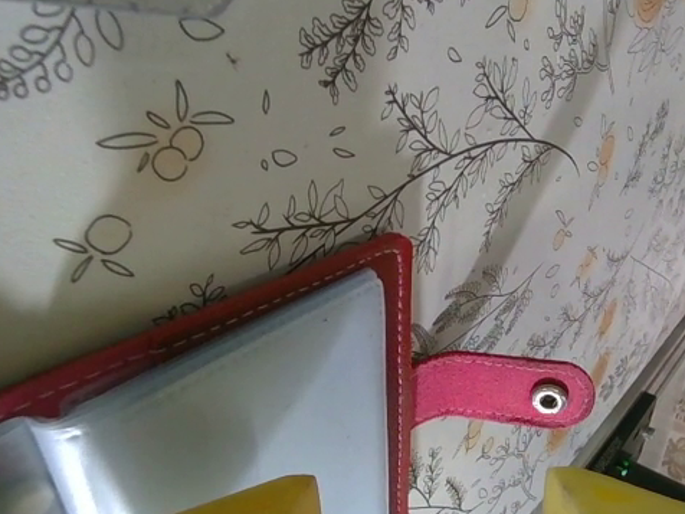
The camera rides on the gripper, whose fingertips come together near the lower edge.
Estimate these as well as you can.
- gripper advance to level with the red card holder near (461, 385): 5.9 centimetres
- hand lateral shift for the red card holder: 0.9 centimetres to the right
